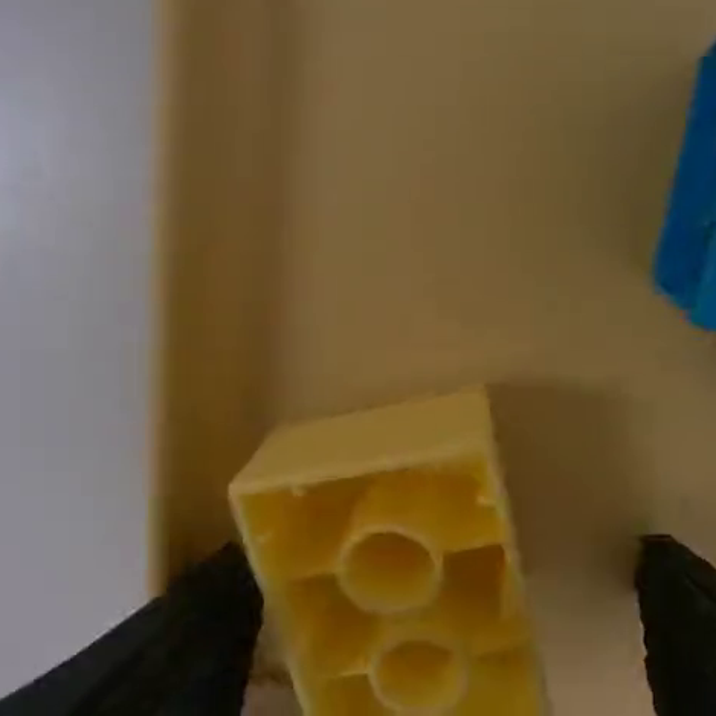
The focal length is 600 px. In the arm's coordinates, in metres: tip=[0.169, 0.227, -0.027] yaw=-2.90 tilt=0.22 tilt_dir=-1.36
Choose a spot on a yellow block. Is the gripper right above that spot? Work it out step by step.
Yellow block: pixel (391, 570)
Where the gripper would land: (451, 571)
Gap right in the picture: about -0.008 m
Gap up in the picture: about 0.010 m
Picture right, in the arm's axes = (cos(yaw), sin(yaw)) = (cos(-2.90), sin(-2.90)) = (-0.971, -0.239)
Picture up, in the arm's axes = (-sin(yaw), cos(yaw)) = (0.239, -0.971)
Move = gap right * picture right + gap up * picture up = -0.008 * (-0.971, -0.239) + 0.010 * (0.239, -0.971) = (0.010, -0.008) m
New position = tip + move = (0.169, 0.227) + (0.010, -0.008) = (0.179, 0.219) m
Distance to move = sqrt(0.010^2 + (-0.008)^2) = 0.013 m
Lined up (within 0.02 m)? 0.013 < 0.02, so yes
